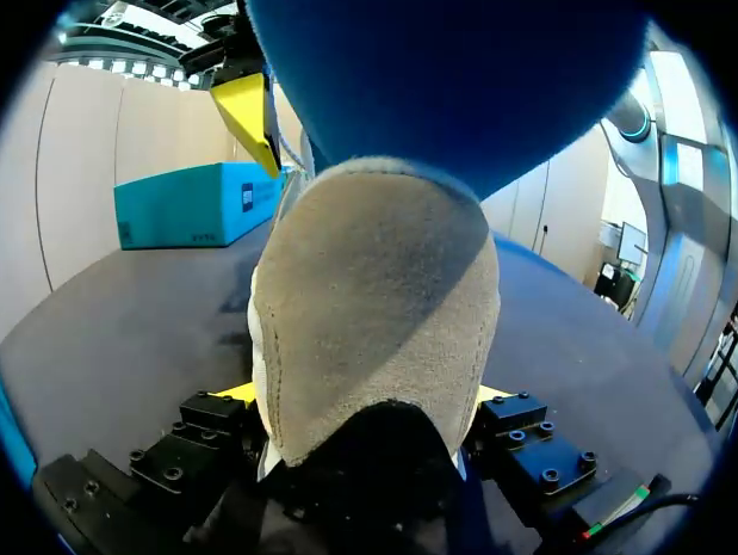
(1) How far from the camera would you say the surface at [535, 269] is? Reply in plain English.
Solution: The depth of the surface at [535, 269] is 1.3 feet.
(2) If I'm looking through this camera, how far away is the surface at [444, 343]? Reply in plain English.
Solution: The estimated depth of the surface at [444, 343] from the camera is 0.2 feet.
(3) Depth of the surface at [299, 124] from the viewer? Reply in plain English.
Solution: In this image, the depth of the surface at [299, 124] is roughly 7.0 feet.
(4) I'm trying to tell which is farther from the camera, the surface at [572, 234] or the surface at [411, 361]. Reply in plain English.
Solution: Between the surface at [411, 361] and the surface at [572, 234], the one that lies farther from the camera is the surface at [572, 234].
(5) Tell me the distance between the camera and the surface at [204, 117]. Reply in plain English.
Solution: From the lens, the surface at [204, 117] is about 5.8 feet away.
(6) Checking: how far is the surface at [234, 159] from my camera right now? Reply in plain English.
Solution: Along the camera's viewing axis, the surface at [234, 159] is 7.8 feet out.
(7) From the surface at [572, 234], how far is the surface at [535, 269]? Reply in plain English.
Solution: The vector from the surface at [572, 234] to the surface at [535, 269] has a length of 8.0 feet.
